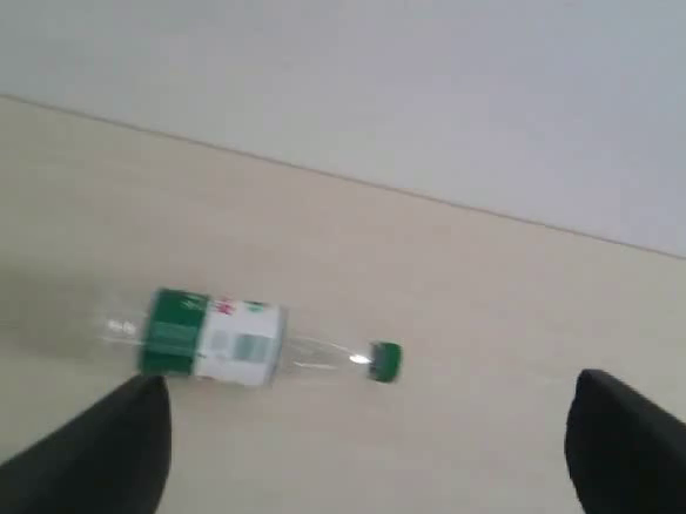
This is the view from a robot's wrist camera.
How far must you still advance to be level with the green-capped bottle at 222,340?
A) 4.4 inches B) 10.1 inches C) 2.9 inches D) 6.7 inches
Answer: B
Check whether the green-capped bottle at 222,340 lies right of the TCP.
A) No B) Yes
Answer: A
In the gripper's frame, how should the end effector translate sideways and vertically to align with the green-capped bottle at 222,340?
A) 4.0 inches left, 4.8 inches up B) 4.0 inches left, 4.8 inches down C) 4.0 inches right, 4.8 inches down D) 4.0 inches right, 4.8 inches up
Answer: B
